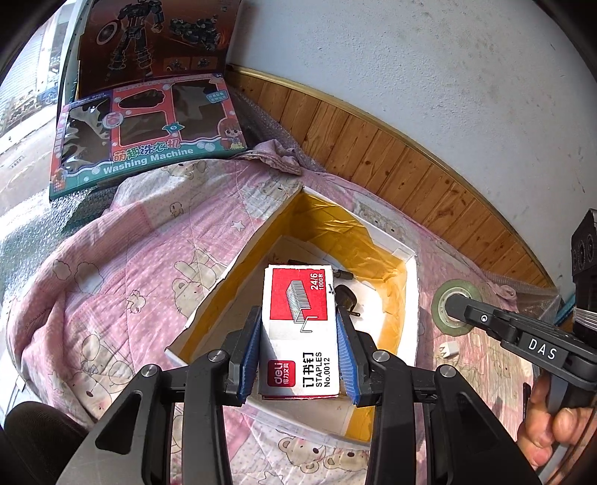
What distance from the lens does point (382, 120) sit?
533 mm

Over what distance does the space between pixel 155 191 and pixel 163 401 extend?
0.41 meters

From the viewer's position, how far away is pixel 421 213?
662mm

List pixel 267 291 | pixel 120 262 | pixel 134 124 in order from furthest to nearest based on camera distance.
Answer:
1. pixel 134 124
2. pixel 120 262
3. pixel 267 291

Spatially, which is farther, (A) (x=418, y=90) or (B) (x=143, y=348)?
(A) (x=418, y=90)

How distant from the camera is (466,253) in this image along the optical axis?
26.63 inches

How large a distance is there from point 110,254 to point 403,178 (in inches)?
29.17

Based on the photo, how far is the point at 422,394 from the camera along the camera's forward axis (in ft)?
0.20

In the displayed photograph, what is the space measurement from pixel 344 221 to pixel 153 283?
1.034 feet

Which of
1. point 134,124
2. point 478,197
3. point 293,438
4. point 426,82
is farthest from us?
point 478,197

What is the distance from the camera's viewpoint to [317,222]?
389 mm

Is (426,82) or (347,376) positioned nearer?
(347,376)

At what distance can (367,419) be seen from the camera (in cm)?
21.9

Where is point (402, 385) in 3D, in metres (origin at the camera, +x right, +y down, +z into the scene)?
(0.035, 0.044, 0.062)

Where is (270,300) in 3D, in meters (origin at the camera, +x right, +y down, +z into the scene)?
(-0.014, 0.025, 0.115)

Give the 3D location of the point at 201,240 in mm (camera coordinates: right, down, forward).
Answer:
(-168, -21, 372)

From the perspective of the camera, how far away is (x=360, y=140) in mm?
588

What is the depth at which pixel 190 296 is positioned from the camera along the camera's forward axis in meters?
0.30

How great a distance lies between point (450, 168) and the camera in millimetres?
538

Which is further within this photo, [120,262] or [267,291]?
[120,262]

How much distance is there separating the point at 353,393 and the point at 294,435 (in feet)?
0.78

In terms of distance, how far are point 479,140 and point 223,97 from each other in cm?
72.8

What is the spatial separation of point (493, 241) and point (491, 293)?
0.21 meters
